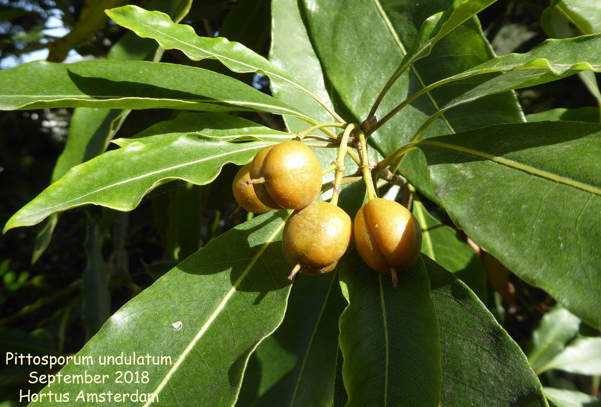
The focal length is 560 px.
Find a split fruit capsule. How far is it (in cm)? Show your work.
Location: (387, 237)
Edge pixels: (371, 199), (398, 284)
Apparent size = √((398 - 371)² + (284 - 199)²) = 89 px
True size ≈ 1.4 cm
Depth = focal length · true size / apparent size = 560 · 1.4 / 89 = 8.8 cm
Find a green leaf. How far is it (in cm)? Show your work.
Location: (196, 43)
Edge pixels: (106, 10), (304, 90)
Apparent size = √((304 - 106)² + (90 - 10)²) = 214 px
True size ≈ 4.1 cm
Depth = focal length · true size / apparent size = 560 · 4.1 / 214 = 10.7 cm
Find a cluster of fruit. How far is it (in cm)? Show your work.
Location: (324, 220)
Edge pixels: (239, 171), (415, 263)
Apparent size = √((415 - 239)² + (263 - 171)²) = 199 px
True size ≈ 3.0 cm
Depth = focal length · true size / apparent size = 560 · 3.0 / 199 = 8.4 cm
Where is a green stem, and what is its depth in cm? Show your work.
Location: (340, 163)
Edge pixels: (332, 204), (349, 124)
Apparent size = √((349 - 332)² + (204 - 124)²) = 82 px
True size ≈ 1.4 cm
Depth = focal length · true size / apparent size = 560 · 1.4 / 82 = 9.6 cm
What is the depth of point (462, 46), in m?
0.12
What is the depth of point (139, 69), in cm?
11.2
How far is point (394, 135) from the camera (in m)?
0.12
